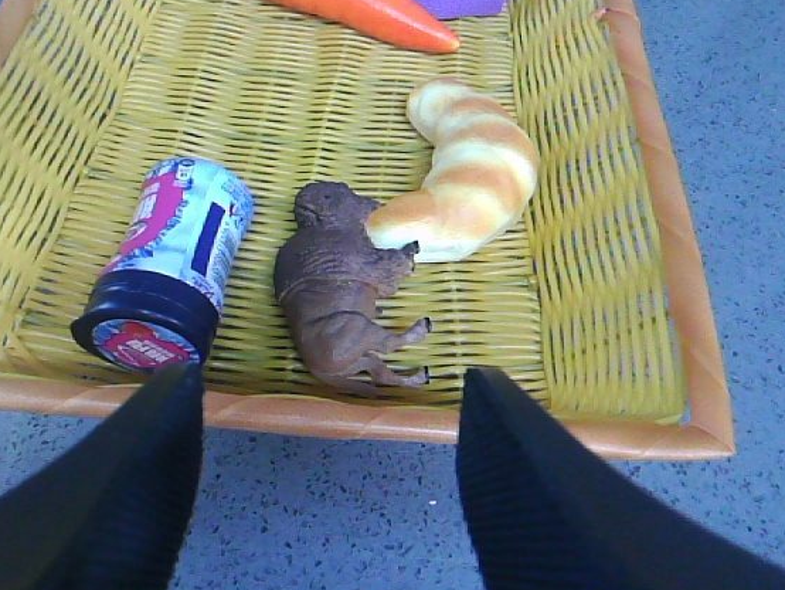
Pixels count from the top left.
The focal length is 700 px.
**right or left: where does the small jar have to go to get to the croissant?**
right

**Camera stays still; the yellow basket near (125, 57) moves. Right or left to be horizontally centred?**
right

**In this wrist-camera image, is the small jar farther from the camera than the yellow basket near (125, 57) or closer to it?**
closer

